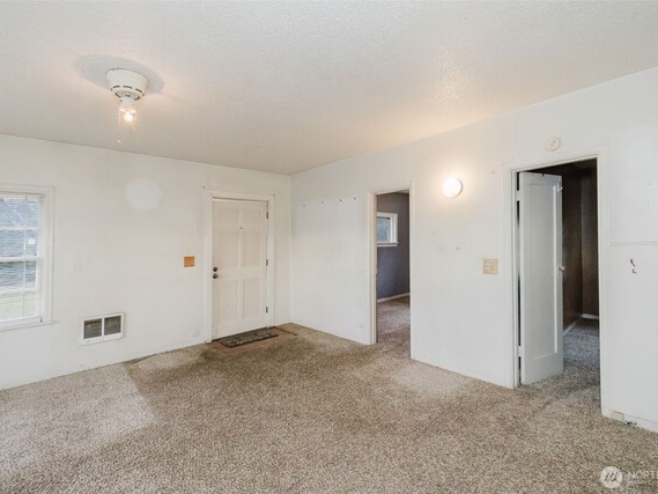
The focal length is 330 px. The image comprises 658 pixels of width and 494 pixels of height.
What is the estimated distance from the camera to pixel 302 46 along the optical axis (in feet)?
6.04

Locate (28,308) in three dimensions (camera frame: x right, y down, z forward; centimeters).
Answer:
(-299, 61, 339)

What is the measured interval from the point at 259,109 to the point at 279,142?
889mm

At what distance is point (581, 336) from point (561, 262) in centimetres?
198

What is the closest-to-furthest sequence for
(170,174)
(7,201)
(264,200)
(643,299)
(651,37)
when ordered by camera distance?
(651,37) → (643,299) → (7,201) → (170,174) → (264,200)

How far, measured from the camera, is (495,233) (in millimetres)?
2965

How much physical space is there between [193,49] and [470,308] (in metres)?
2.98

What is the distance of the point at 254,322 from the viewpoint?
16.5ft

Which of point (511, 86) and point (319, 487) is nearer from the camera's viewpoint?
point (319, 487)

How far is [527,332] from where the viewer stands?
298cm

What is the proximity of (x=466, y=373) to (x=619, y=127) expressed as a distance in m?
2.35

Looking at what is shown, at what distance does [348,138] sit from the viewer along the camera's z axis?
3494 mm

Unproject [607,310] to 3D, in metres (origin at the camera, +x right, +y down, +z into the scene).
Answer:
(1.99, 0.45, 2.33)

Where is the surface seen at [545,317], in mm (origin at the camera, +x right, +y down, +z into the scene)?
(2073, 674, 3137)

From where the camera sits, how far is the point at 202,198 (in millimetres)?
4439

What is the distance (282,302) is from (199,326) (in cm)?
131

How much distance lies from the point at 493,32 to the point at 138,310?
14.0 ft

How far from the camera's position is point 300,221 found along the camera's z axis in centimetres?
519

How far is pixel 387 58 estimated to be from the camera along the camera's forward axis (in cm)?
197

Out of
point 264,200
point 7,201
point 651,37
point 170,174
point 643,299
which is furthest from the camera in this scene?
point 264,200

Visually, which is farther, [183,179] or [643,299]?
[183,179]

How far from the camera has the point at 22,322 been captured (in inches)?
130

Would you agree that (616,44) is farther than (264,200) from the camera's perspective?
No
